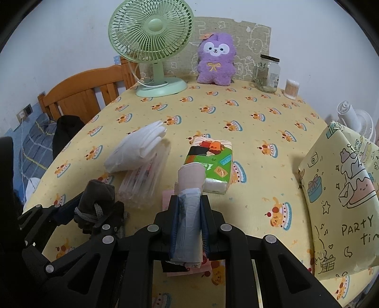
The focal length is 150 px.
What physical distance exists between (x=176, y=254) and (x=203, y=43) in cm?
58.1

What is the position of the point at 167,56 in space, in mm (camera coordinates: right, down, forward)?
(-55, -279, 307)

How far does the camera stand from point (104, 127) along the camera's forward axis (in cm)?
27.8

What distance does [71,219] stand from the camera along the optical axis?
0.346ft

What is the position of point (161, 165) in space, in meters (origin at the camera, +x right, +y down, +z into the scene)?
(-0.036, 0.003, 0.192)

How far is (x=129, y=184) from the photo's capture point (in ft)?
0.499

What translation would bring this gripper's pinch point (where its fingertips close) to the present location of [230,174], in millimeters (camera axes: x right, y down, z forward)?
(44, -25, 22)

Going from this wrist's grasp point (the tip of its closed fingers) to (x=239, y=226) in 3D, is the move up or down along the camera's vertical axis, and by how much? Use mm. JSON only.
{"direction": "down", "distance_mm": 28}

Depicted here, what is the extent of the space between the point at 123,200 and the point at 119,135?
0.149m

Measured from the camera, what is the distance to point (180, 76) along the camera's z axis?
522 millimetres

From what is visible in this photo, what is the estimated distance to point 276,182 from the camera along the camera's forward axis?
0.166 meters

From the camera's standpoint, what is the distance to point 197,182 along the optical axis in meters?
0.123

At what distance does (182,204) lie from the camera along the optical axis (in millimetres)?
111

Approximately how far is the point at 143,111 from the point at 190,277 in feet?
1.089

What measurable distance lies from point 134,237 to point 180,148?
0.536ft

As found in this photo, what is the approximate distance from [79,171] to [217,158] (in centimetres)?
21.6

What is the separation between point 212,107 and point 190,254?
11.93 inches

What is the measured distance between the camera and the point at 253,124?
26.4 cm

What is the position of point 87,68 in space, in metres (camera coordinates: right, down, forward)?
(-0.521, -0.492, 0.499)

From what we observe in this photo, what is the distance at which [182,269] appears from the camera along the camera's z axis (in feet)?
0.333

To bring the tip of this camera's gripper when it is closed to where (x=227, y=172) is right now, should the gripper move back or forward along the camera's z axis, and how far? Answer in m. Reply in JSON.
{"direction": "forward", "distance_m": 0.021}

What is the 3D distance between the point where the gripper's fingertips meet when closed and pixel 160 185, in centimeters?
5.6

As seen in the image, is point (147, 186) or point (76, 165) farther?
point (76, 165)

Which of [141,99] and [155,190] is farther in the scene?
[141,99]

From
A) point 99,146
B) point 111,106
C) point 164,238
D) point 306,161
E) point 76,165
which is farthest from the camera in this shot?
point 111,106

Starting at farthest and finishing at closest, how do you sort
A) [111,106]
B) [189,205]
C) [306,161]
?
[111,106] > [306,161] > [189,205]
